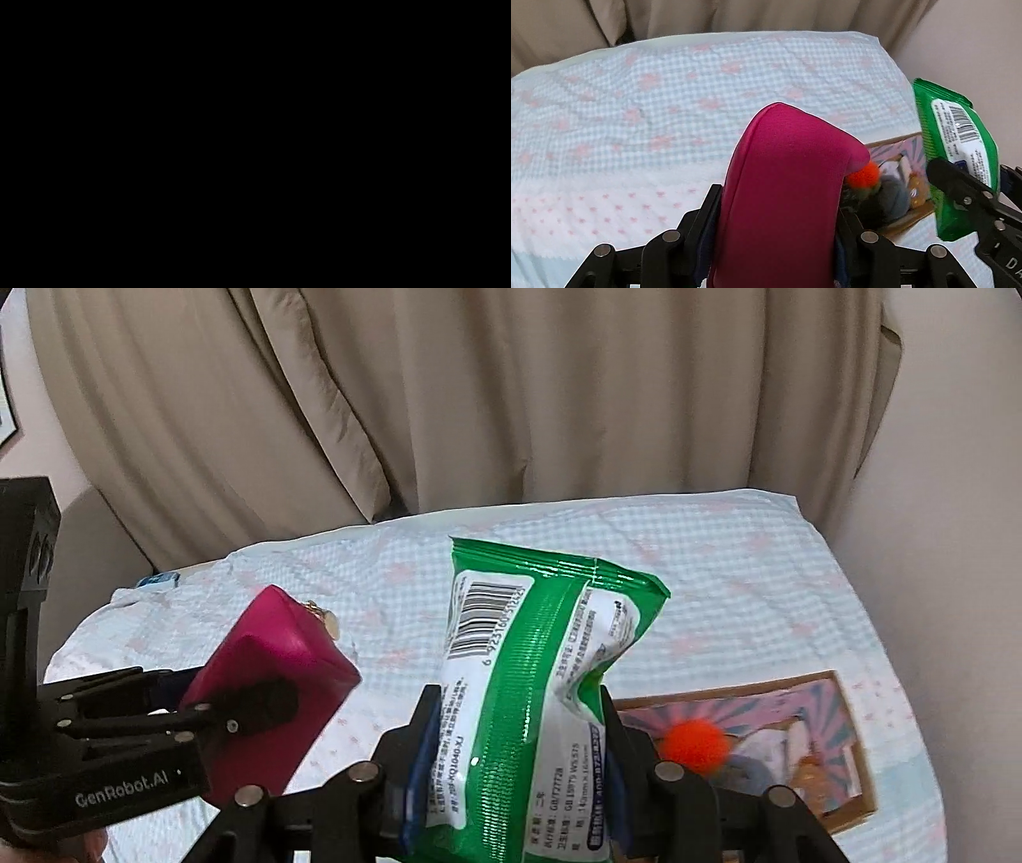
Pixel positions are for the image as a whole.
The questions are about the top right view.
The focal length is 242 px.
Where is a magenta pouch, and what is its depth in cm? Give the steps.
Position in the image: (783, 212)
Endpoints: (721, 201), (836, 219)
Size in pixels = sqrt((836 - 721)^2 + (219 - 201)^2) = 116 px
Actual size: about 4.9 cm
Depth = focal length * actual size / size in pixels = 242 * 4.9 / 116 = 10.2 cm
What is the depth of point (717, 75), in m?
0.552
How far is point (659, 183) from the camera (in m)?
0.424
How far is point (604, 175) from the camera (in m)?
0.406
